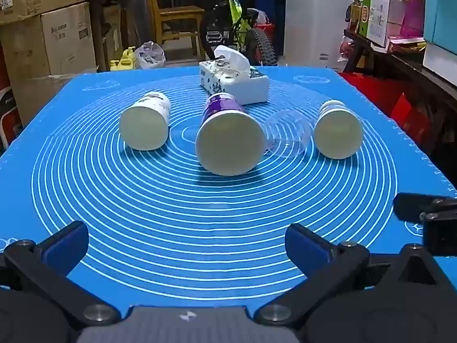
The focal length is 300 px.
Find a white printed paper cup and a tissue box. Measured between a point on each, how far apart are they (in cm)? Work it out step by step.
White printed paper cup: pixel (144, 121), depth ≈ 38.9 cm
Tissue box: pixel (249, 88), depth ≈ 50.5 cm
Offset in the image plane ≈ 17.7 cm
Depth offset = 50.5 − 38.9 = 11.6 cm
Distance = √(offset in the image plane² + depth offset²) = √(17.7² + 11.6²) = 21.2 cm
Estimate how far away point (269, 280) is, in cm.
23.2
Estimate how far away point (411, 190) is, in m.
0.306
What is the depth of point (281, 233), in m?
0.277
